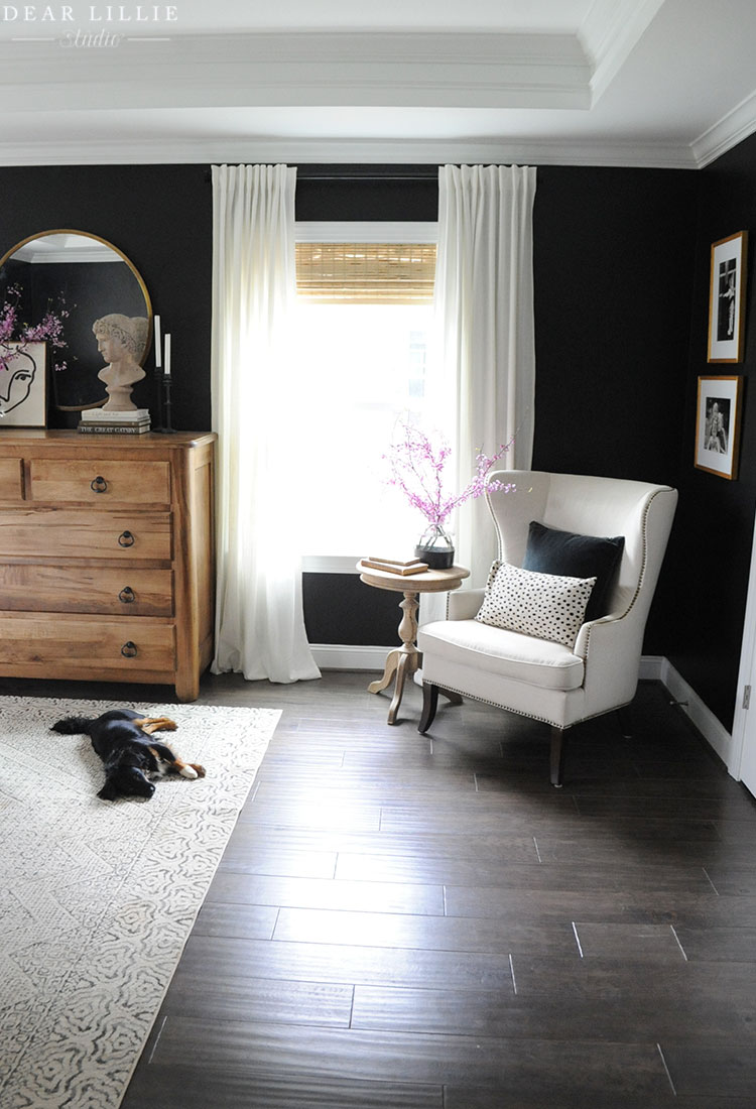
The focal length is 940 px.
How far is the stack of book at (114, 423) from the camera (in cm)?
419.9
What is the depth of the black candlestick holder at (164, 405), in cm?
427.0
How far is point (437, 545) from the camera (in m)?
4.105
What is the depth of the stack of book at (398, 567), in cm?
399.0
